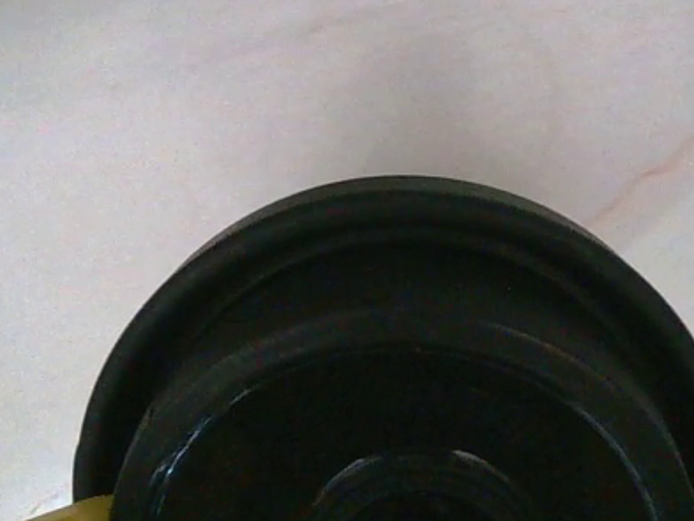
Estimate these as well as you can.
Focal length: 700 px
In camera coordinates, the spot at (x=421, y=518) has a depth of 7.5 centimeters.
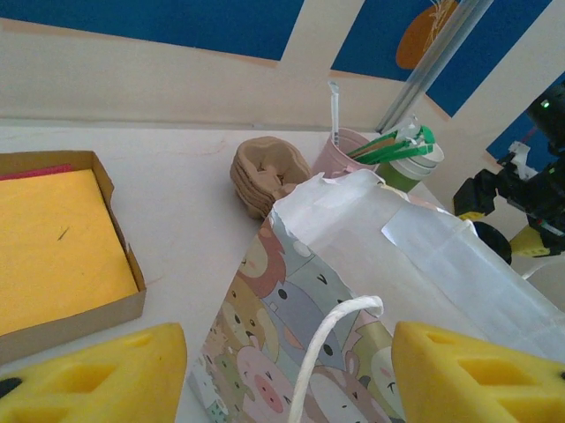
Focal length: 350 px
In camera coordinates, the spot at (x=143, y=148) has a depth of 54.2 centimeters.
